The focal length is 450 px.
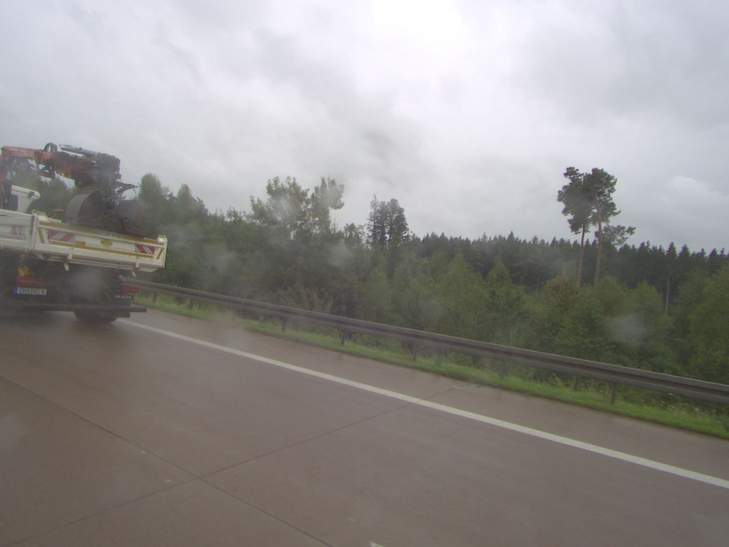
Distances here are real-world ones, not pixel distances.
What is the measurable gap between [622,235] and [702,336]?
19922mm

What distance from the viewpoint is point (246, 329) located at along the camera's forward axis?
12327mm

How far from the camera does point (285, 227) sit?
33.3 m

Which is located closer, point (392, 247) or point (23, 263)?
point (23, 263)

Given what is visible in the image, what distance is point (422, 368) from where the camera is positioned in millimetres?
9692

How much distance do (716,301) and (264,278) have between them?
1389 inches

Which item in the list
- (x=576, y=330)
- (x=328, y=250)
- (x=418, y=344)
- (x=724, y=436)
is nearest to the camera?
(x=724, y=436)

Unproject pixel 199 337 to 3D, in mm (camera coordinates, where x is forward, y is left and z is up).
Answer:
(9012, 3384, -1246)

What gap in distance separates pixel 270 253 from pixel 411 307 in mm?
11073

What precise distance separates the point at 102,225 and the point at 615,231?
57.9 metres

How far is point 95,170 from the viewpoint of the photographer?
8664 millimetres

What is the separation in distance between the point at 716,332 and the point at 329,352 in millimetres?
38249

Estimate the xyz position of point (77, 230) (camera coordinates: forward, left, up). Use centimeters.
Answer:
(678, 444, 64)

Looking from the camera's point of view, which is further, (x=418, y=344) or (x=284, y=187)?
(x=284, y=187)

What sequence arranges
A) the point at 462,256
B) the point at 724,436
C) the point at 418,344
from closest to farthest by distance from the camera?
the point at 724,436 → the point at 418,344 → the point at 462,256

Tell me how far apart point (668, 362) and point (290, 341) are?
37.4m

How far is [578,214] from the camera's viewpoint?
2128 inches

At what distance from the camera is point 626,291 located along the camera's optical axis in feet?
114

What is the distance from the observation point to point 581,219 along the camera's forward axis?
54.0m

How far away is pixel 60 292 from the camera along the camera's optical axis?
7116 mm

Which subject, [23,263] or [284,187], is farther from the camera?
[284,187]

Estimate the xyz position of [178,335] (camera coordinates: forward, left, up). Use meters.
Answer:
(9.35, 3.96, -1.27)

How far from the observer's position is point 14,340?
21.7 feet
